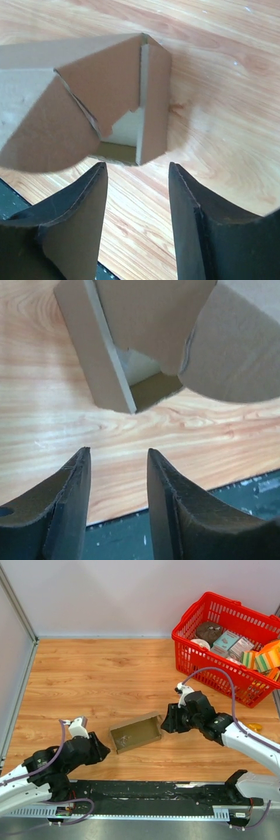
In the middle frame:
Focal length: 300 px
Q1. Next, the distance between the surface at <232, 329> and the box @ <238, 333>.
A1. 3 mm

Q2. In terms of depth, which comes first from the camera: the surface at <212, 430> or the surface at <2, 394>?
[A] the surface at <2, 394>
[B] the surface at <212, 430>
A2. [A] the surface at <2, 394>

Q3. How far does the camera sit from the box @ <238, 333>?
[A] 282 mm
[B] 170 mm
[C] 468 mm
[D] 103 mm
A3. [D] 103 mm

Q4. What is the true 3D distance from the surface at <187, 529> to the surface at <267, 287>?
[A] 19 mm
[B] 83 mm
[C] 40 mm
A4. [B] 83 mm

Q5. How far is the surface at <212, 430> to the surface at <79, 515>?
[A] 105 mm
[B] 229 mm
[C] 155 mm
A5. [B] 229 mm

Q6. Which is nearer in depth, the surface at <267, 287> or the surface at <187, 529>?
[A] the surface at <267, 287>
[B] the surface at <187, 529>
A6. [B] the surface at <187, 529>

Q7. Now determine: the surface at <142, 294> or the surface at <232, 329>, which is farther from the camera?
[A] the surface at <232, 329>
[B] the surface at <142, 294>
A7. [B] the surface at <142, 294>

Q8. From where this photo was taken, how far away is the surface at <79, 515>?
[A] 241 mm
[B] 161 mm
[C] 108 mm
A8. [C] 108 mm

